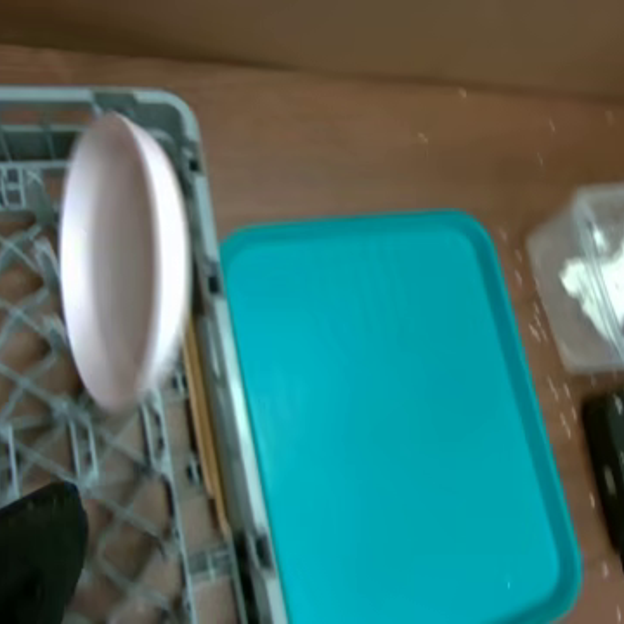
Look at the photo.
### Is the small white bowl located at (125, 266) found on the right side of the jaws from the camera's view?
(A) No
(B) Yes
A

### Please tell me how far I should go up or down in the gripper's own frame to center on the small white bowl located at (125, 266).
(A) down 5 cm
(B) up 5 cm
A

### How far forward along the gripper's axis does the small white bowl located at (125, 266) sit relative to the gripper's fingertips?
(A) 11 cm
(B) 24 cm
B

